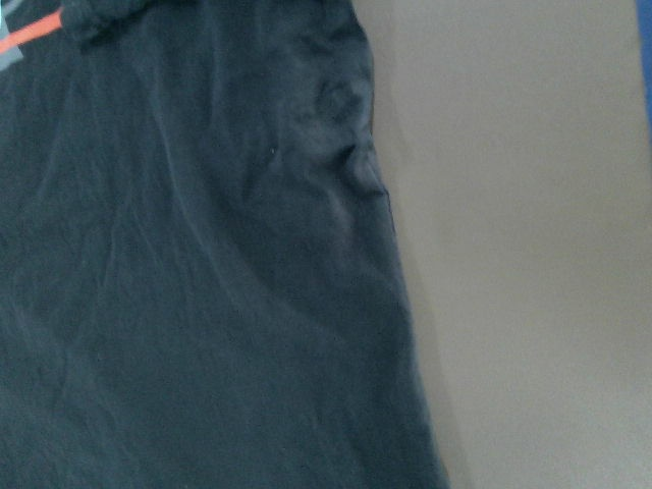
Which one is closer to the lens, the point at (43, 106) or the point at (483, 302), in this image? Reply in plain English. Answer: Closer: the point at (483, 302)
depth from camera for the point at (71, 125)
(Unit: centimetres) Reply in plain English. Answer: Roughly 27.8 centimeters from the viewpoint.
Based on this photo, what's the distance between the point at (483, 302) and the point at (202, 357), in centimetres? Reply in plain English. Answer: Straight line: 16.3 centimeters.
Relative to the camera, is the point at (202, 357) nearer than the point at (239, 72)? Reply YES or NO. Answer: NO.
